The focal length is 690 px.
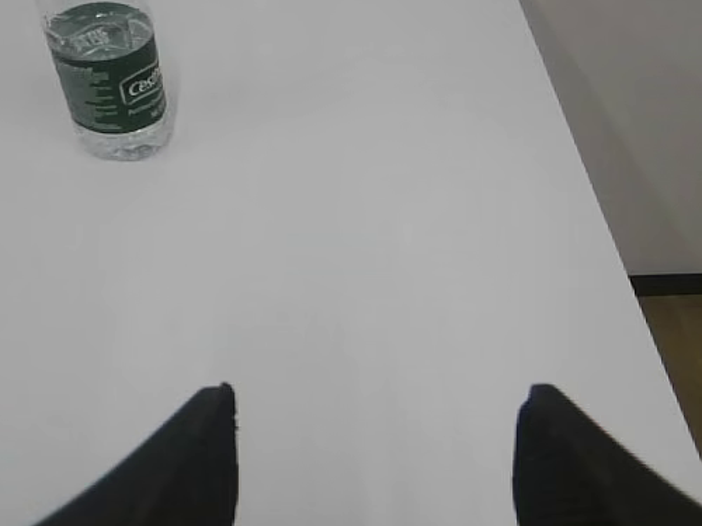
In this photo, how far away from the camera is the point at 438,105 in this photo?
51.7 cm

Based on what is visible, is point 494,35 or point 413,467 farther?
point 494,35

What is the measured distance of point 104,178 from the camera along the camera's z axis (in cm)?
44.9

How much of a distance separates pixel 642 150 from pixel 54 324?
2.963 feet

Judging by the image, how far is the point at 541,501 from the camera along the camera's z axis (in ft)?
0.337

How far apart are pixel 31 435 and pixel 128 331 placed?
0.069 m

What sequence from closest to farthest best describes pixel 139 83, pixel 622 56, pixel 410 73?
pixel 139 83 → pixel 410 73 → pixel 622 56

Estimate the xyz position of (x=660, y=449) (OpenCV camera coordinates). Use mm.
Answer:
(167, 101, 366)

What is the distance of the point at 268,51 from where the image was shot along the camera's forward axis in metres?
0.538

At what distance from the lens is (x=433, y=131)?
0.500 meters

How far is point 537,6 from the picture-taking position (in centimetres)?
79.8

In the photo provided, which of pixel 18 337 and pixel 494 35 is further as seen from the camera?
pixel 494 35

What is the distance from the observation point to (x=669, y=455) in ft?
1.195

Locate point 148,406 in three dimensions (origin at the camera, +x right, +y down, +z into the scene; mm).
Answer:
(-104, 74, 360)

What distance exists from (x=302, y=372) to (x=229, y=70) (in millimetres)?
258

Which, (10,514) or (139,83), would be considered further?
(139,83)

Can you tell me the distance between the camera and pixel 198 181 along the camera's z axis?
454 millimetres

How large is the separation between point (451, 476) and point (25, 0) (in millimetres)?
477

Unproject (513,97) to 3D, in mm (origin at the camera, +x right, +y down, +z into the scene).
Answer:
(125, -128, 529)

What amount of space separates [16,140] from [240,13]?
20.4 centimetres

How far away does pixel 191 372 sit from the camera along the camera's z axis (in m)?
0.373

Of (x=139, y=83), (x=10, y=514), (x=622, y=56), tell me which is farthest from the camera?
(x=622, y=56)

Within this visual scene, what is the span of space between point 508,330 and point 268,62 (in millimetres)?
279
